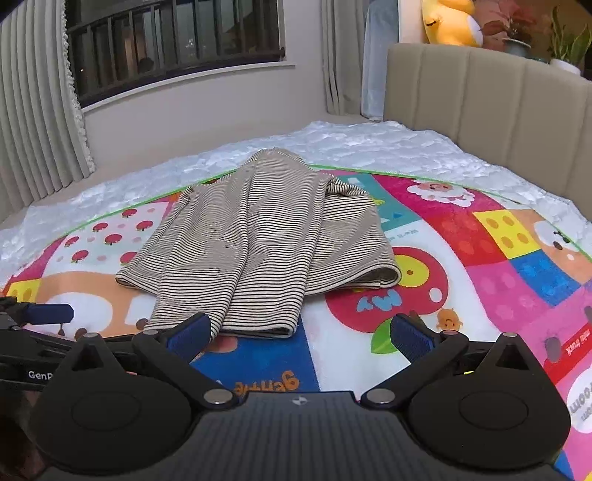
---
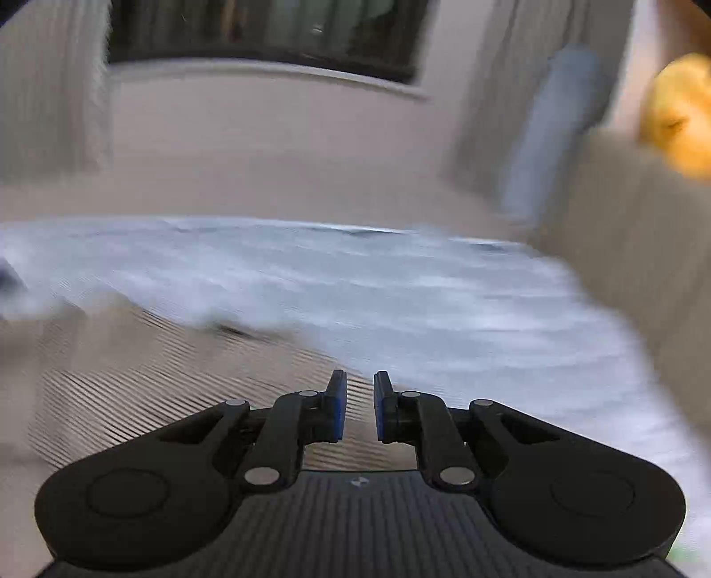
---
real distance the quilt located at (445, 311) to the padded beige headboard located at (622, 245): 407 mm
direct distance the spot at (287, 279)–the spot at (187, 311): 113 mm
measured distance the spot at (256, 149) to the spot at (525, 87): 1105 mm
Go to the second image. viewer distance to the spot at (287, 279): 351 mm
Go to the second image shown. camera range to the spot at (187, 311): 284 mm
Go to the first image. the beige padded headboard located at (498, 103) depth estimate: 514 mm
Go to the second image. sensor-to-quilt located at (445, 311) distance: 365 mm
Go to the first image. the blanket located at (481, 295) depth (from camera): 251 mm
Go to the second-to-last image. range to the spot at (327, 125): 797 mm
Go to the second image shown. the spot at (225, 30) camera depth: 854 mm
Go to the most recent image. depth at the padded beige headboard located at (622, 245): 458 mm
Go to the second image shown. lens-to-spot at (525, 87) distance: 1023 mm
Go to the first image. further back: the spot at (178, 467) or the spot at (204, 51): the spot at (204, 51)
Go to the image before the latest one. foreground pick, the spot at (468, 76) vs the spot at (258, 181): the spot at (258, 181)
